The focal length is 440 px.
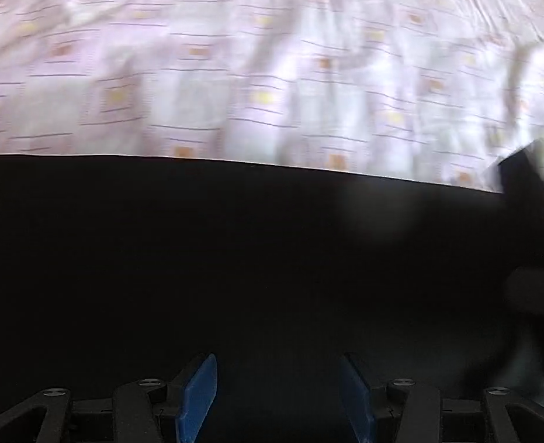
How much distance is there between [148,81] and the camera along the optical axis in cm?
24.7

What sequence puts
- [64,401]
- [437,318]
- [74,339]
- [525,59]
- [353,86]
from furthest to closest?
1. [525,59]
2. [353,86]
3. [437,318]
4. [74,339]
5. [64,401]

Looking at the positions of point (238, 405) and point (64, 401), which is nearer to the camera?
point (64, 401)

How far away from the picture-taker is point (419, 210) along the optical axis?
231mm

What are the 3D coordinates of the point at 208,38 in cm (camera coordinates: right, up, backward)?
(-4.2, 12.3, -27.3)

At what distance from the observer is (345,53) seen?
0.292 meters

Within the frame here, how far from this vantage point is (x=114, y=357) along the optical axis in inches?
6.63

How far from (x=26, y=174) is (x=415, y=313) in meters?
0.210

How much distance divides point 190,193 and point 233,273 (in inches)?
1.81

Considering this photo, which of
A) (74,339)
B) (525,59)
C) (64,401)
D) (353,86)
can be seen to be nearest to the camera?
(64,401)

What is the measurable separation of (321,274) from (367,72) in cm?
15.9

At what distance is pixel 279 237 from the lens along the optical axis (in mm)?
209

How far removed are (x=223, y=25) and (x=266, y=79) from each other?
0.199 ft

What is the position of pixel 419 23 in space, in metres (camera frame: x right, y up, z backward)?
(0.126, 0.174, -0.334)

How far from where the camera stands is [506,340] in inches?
7.95

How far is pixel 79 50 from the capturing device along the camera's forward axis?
252mm

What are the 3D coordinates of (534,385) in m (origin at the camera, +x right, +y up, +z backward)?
(0.140, -0.084, -0.188)

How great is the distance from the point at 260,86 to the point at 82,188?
0.407ft

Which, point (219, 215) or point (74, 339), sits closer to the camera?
point (74, 339)

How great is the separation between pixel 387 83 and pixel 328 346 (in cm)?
18.9

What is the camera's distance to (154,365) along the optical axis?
171mm

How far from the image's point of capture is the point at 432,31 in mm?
332

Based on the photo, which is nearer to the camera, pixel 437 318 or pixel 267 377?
pixel 267 377
